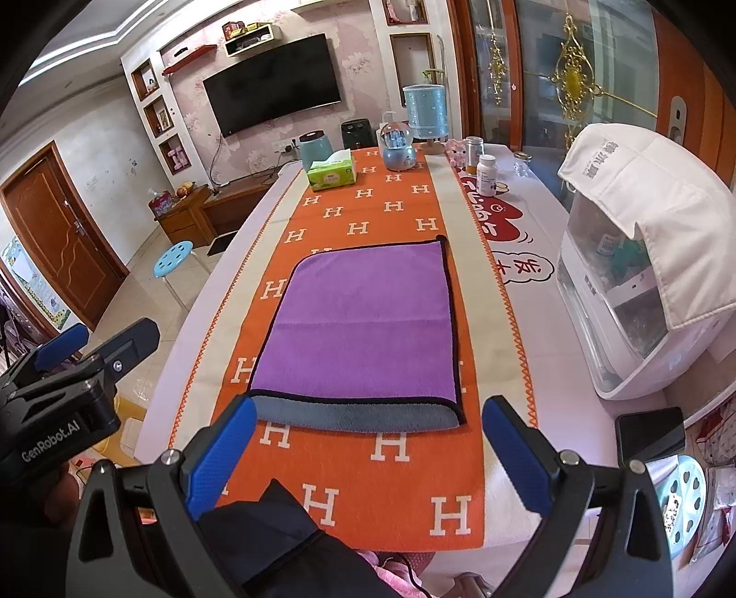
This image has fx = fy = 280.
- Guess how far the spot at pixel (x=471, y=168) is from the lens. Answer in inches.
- 27.0 in
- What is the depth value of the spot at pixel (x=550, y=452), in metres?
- 0.068 m
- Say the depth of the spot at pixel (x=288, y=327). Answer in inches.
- 17.4 in
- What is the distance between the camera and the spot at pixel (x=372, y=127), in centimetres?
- 191.4 cm
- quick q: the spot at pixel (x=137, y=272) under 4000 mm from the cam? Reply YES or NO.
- YES
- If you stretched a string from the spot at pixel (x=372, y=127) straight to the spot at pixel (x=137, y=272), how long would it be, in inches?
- 116.9 in
